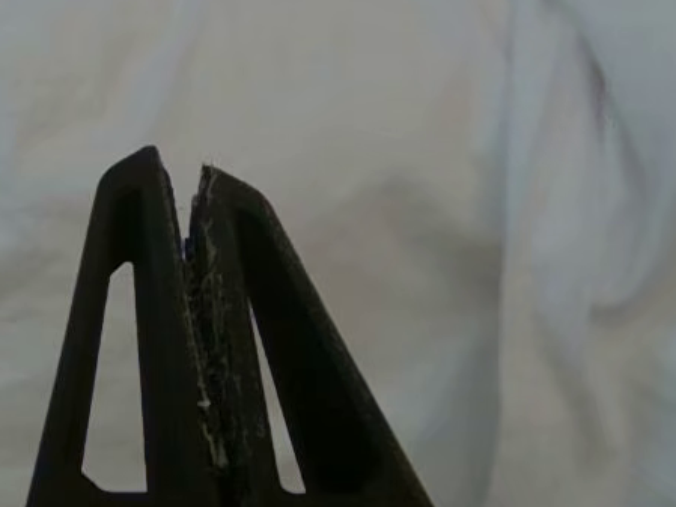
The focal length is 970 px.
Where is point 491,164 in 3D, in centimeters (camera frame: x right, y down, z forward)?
(4.9, -3.0, 35.1)

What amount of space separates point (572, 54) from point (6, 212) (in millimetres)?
203

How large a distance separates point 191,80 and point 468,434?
15.6 centimetres

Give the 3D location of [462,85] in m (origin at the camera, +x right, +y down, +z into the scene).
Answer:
(0.041, -0.059, 0.360)

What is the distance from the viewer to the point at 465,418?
0.35 metres

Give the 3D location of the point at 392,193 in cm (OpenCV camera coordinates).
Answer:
(1.6, -2.1, 34.5)

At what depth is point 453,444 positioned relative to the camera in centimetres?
34.7

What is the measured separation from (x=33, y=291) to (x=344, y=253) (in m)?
0.11

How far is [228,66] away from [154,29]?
0.108ft

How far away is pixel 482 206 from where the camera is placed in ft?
1.14

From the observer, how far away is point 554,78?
354mm

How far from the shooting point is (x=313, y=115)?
13.73 inches

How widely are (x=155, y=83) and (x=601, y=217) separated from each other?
6.10 inches

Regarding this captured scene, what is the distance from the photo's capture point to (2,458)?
1.074 feet

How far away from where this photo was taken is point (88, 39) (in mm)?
353

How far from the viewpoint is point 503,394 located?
0.32 metres

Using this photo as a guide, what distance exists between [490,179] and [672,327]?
72 millimetres

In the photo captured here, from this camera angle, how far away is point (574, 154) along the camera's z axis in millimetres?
341
